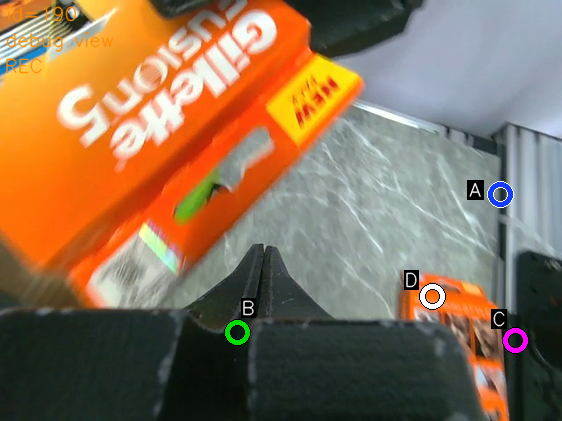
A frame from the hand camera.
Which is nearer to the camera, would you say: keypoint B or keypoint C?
Keypoint B
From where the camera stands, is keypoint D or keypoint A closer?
Keypoint D
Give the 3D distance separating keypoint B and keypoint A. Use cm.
50.7 centimeters
